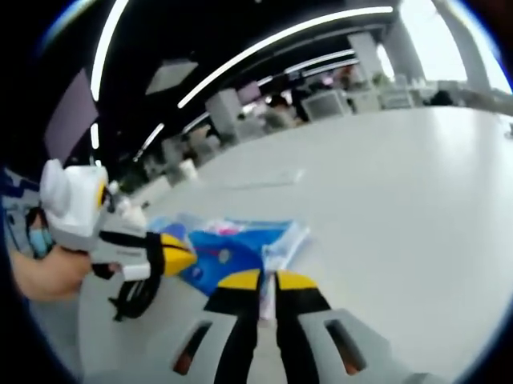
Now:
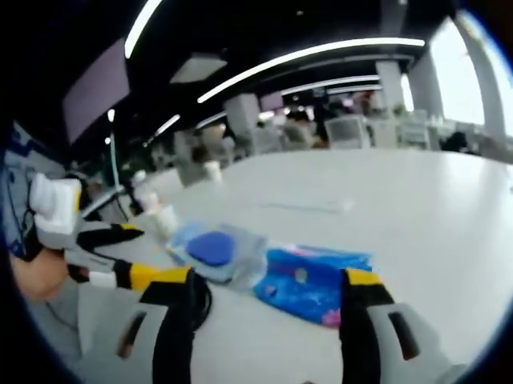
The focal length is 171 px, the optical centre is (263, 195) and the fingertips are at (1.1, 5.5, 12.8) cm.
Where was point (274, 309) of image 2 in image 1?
[199, 291]
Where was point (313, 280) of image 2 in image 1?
[237, 260]
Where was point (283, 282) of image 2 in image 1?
[208, 263]
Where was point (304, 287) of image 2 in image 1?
[228, 267]
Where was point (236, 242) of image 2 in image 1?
[186, 229]
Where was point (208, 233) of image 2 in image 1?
[168, 225]
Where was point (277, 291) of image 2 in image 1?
[203, 274]
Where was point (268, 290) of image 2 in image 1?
[194, 273]
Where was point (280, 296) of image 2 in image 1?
[206, 278]
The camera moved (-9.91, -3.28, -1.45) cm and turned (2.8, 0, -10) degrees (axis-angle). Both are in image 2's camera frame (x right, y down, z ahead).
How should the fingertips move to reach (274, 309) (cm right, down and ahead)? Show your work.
Match in image 1: (199, 291)
Lens distortion: too large to triangulate
Estimated depth ≈ 16.6 cm
Right of the camera ≈ 1.2 cm
Down from the camera ≈ 13.3 cm
From the fingertips = (right, down, depth) - fingertips = (1.2, 13.3, 16.6) - (1.1, 5.5, 12.8) = (0.1, 7.8, 3.8) cm
Between the fingers? no
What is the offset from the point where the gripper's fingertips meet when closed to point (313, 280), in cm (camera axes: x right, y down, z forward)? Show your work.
Match in image 1: (237, 260)
Lens distortion: too large to triangulate
Estimated depth ≈ 17.7 cm
Right of the camera ≈ 5.9 cm
Down from the camera ≈ 10.0 cm
From the fingertips = (right, down, depth) - fingertips = (5.9, 10.0, 17.7) - (1.1, 5.5, 12.8) = (4.8, 4.5, 4.9) cm
Between the fingers? no
